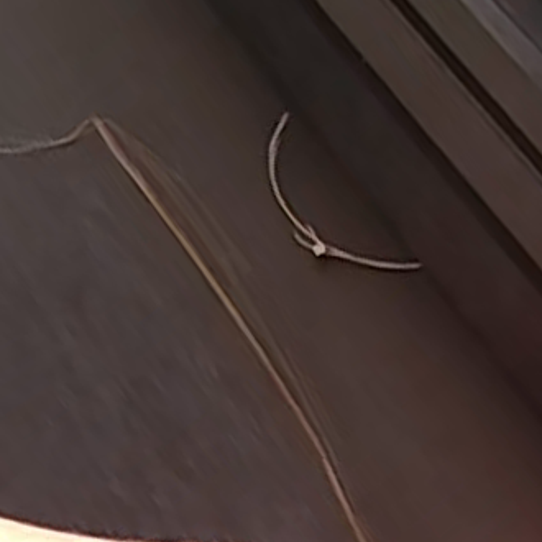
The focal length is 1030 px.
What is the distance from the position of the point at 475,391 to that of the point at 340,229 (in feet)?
0.203

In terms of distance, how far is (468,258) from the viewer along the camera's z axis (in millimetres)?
267

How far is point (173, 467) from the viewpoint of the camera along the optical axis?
28.2 centimetres

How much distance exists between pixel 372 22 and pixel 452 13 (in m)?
0.028

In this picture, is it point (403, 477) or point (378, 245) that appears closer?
point (403, 477)

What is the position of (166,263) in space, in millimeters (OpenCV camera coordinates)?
(-30, -2, 307)

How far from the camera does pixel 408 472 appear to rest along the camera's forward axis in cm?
26.3

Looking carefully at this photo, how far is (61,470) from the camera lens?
0.290m

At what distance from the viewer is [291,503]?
0.268 m

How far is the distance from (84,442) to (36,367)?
0.092ft

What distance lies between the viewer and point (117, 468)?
0.286 m

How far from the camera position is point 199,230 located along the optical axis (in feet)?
1.020

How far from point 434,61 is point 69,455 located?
5.70 inches

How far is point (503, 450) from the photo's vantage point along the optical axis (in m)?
0.254

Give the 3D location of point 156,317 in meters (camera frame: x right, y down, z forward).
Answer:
(-0.033, 0.014, 0.302)

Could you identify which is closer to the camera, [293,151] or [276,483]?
[276,483]

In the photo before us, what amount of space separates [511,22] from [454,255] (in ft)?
0.204

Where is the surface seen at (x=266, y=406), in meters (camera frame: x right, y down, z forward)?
(-0.001, 0.038, 0.285)

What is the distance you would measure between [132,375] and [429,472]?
9.1 cm

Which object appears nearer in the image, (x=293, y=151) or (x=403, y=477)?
(x=403, y=477)

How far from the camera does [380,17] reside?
0.868 feet
